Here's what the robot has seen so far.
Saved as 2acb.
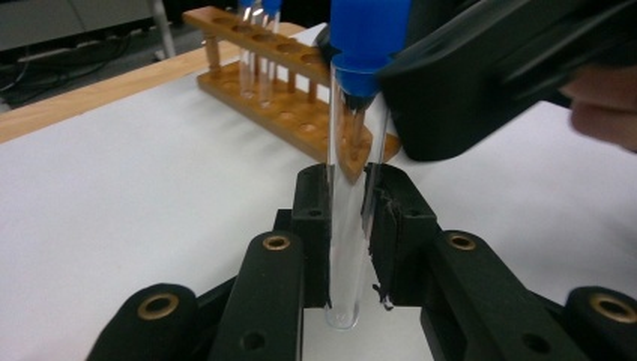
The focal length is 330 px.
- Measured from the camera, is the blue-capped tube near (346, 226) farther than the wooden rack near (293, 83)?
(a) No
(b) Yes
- a
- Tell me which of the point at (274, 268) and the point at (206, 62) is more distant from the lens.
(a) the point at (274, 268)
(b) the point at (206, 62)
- b
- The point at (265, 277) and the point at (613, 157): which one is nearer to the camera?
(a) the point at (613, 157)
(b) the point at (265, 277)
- b
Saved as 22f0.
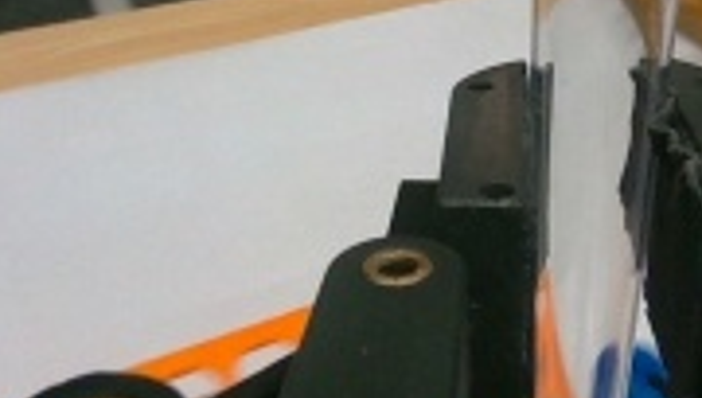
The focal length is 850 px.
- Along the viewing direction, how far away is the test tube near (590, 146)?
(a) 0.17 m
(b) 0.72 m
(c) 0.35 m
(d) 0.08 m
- d
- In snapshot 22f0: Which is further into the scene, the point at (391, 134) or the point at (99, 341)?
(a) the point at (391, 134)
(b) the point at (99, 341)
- a
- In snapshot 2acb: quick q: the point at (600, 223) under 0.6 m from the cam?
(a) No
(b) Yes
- b
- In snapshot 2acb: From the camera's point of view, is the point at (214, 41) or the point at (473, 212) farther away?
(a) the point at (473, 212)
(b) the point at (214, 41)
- b
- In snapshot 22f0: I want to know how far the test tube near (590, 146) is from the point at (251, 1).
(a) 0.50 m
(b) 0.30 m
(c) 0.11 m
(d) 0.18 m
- a
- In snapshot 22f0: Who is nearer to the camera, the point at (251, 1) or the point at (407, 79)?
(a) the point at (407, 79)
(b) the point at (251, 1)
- a
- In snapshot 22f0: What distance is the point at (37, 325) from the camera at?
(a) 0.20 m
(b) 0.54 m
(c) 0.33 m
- c
